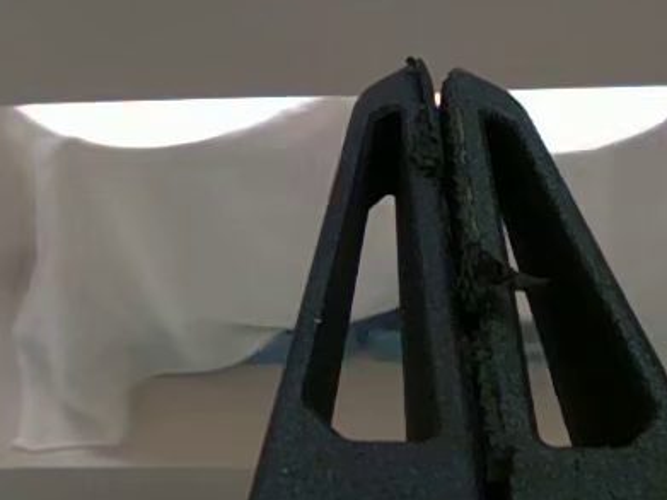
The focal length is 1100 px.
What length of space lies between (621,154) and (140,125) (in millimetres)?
304

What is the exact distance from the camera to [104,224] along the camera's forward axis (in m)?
0.76

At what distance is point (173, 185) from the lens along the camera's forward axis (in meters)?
0.73

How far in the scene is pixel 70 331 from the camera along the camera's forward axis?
0.82 m

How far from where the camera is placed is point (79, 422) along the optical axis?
2.806ft

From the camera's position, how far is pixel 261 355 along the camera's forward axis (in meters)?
0.86

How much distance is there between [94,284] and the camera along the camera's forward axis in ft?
2.60

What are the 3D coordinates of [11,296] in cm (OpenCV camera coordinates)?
(-26.8, 3.7, 93.5)

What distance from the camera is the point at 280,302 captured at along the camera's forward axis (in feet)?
2.65

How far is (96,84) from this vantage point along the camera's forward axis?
497 millimetres

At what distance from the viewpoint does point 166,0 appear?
17.96 inches

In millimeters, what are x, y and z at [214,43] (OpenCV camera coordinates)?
(-51, -89, 475)

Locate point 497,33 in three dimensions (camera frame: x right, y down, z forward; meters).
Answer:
(0.069, -0.092, 0.468)
